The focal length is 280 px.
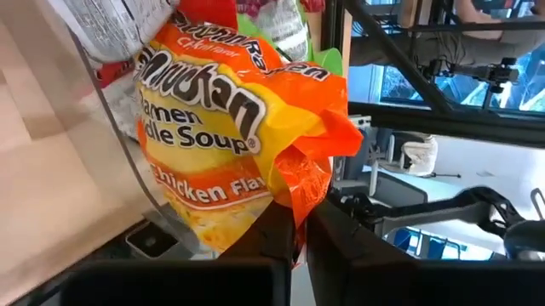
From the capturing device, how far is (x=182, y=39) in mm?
110

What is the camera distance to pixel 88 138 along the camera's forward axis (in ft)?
0.66

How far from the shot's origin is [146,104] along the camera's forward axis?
4.17 inches

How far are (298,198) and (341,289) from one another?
0.102ft

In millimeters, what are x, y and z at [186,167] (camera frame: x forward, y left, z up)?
(107, 34, -5)

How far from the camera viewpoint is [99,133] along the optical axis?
206mm

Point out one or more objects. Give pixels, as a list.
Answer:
- orange ramen packet (243, 148)

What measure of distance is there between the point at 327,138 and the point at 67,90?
0.18 meters

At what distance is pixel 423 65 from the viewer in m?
1.64

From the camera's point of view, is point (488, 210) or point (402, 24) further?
point (402, 24)

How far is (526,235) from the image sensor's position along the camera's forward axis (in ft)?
1.68

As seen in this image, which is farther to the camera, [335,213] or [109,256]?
[109,256]

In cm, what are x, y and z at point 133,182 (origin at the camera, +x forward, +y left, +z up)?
(23.9, 12.3, -2.3)

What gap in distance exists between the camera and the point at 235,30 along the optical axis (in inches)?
4.36

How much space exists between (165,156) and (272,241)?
0.07 m

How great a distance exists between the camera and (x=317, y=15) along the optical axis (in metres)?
0.48

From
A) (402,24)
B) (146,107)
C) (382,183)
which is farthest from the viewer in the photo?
(382,183)
